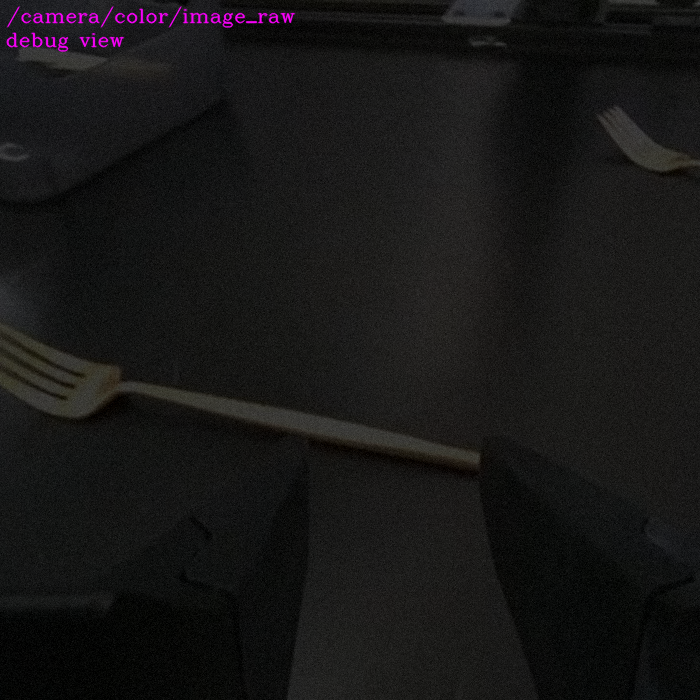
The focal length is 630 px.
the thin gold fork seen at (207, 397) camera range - 227mm
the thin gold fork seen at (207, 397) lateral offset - 58mm to the left
